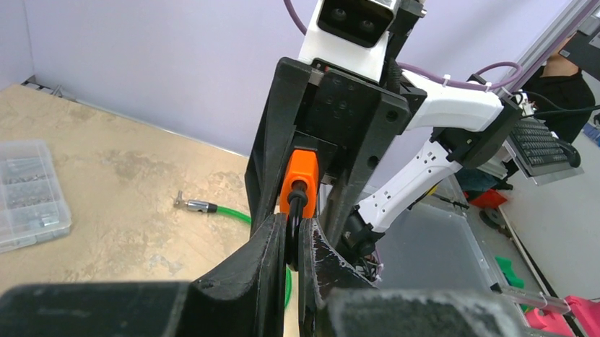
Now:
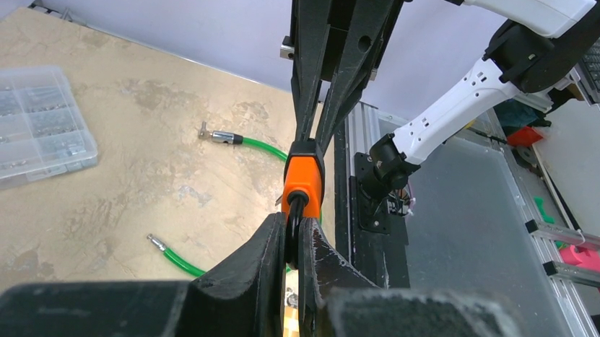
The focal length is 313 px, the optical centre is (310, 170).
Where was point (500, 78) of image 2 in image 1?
[447, 158]
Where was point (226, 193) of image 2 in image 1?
[197, 262]
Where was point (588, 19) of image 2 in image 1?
[501, 118]
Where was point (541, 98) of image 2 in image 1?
[497, 166]
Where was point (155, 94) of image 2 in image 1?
[135, 165]
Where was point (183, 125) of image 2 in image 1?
[160, 195]
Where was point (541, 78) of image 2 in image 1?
[478, 159]
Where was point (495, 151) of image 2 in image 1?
[458, 216]
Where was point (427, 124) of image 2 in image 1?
[388, 197]
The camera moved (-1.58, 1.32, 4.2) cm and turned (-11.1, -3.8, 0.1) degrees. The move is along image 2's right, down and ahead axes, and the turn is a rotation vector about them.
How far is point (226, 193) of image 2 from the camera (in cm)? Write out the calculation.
In image 1: (197, 262)
Lens distortion: small
Corrected for the turn = (197, 262) rotated by (11.1, 3.8, -0.1) degrees = (224, 198)
Parallax in y = 198 − 193 = 5 px, too small to triangulate
Estimated depth ≈ 55.5 cm
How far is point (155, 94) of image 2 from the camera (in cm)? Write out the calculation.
In image 1: (135, 165)
Lens distortion: small
Corrected for the turn = (135, 165) rotated by (11.1, 3.8, -0.1) degrees = (158, 105)
Parallax in y = 105 − 94 = 11 px
Pixels from centre = 105 − 170 = -65 px
Depth = (focal length × move down − pixels from centre × move ahead) ÷ parallax = (313 × 1.32 − (-65) × 4.2) ÷ 11 = (413.16 − (-273)) ÷ 11 = 686.16 ÷ 11 = 62.4 cm
